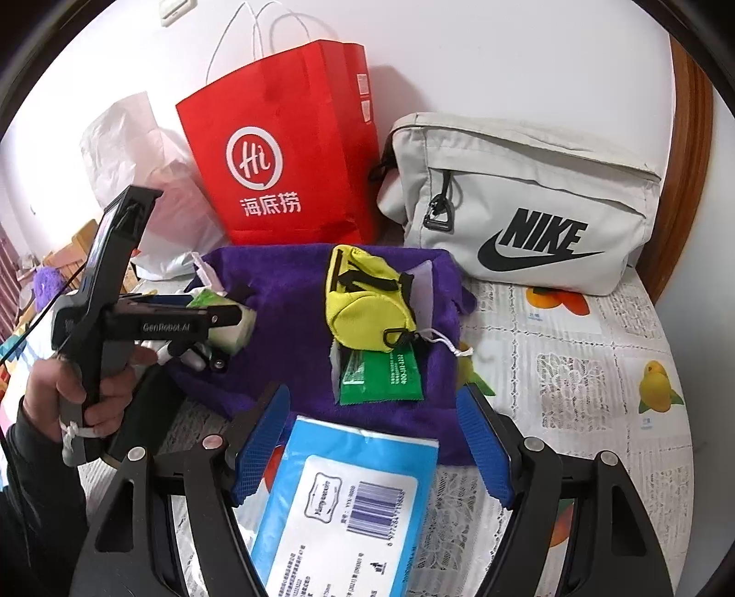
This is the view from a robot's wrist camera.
The camera's distance to the point at (265, 438) comes out to 0.084 m.
Judging by eye, the point at (323, 487) is 0.131 m from the camera.
Along the camera's viewing axis, the point at (403, 514) is 0.118 m out.
Straight-line distance, the point at (515, 181) to the point at (265, 438): 0.278 m.
Weighing the point at (284, 115) against the point at (564, 509) for camera distance, the nearer is the point at (564, 509).
